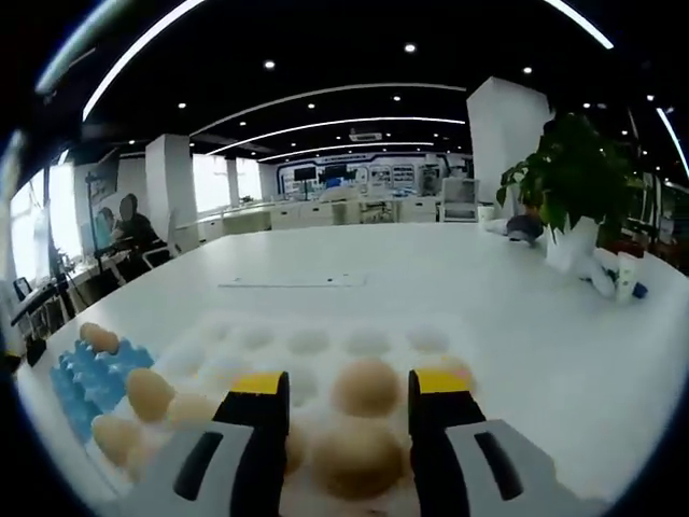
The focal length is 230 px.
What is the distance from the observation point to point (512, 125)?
6.645 feet

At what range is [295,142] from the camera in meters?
5.504

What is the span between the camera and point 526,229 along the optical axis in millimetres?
520

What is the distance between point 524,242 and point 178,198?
16.122 feet

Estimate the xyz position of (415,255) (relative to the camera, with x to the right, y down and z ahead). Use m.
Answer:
(0.153, -0.026, 0.508)

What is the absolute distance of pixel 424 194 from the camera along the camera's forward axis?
10.012 feet

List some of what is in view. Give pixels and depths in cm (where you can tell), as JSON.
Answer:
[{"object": "white tray", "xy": [322, 345], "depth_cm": 19.0}, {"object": "blue egg tray", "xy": [90, 376]}, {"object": "table", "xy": [560, 345]}, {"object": "potted plant", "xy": [571, 178]}]

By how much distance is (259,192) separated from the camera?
5.888m

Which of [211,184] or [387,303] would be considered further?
[211,184]

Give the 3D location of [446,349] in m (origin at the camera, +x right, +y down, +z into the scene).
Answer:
(0.081, 0.068, 0.167)

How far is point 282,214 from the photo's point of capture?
269.1 cm

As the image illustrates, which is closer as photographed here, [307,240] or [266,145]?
[307,240]

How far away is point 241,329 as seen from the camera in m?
0.218

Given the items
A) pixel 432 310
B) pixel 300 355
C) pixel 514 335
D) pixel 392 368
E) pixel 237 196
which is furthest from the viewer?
pixel 237 196

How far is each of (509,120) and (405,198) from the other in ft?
6.614

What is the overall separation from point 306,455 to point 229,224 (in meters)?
3.400

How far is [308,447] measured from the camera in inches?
3.73

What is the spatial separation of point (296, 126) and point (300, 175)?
1281 millimetres
